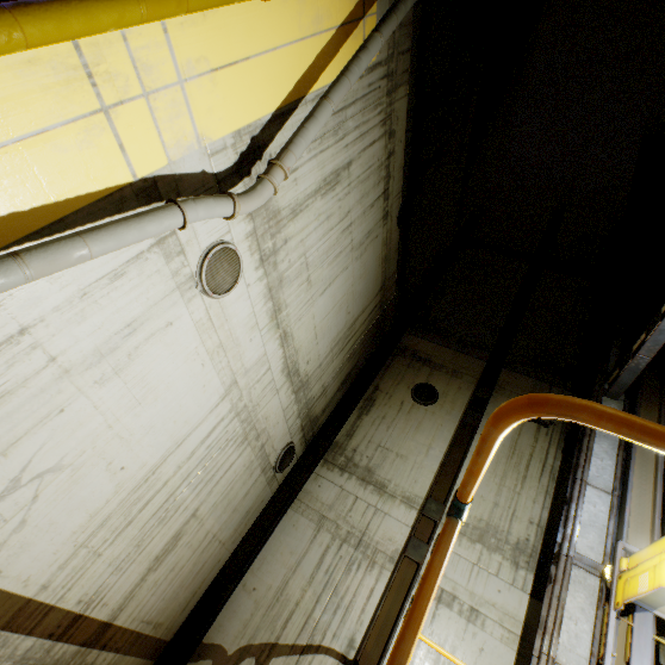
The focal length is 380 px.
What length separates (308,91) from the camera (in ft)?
19.3

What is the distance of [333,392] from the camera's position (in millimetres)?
10898

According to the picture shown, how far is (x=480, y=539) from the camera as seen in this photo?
8.77m

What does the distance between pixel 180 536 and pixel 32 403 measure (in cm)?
419

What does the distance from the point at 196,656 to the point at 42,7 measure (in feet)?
33.3

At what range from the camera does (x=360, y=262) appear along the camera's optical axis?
9550 millimetres

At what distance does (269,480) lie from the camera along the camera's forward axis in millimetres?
9216

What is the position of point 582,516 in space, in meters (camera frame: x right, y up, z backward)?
(4.41, -3.26, -6.61)

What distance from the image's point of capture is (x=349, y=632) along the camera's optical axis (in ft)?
25.3

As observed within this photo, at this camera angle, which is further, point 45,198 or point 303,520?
point 303,520

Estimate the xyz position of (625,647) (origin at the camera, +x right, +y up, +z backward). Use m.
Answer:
(4.18, -4.51, -5.28)

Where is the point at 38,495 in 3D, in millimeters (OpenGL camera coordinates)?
(-3275, -1818, -4197)

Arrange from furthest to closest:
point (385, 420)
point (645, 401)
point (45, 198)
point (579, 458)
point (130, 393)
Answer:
point (385, 420)
point (645, 401)
point (579, 458)
point (130, 393)
point (45, 198)

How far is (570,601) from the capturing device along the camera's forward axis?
576 centimetres

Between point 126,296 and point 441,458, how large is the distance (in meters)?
8.81

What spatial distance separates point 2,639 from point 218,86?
274 inches

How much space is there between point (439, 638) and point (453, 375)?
272 inches

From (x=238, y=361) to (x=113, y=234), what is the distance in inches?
135

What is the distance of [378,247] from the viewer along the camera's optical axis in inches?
402

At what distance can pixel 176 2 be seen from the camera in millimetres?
3439

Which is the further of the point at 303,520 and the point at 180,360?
the point at 303,520

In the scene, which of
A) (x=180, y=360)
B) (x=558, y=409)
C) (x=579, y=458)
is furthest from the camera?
(x=579, y=458)
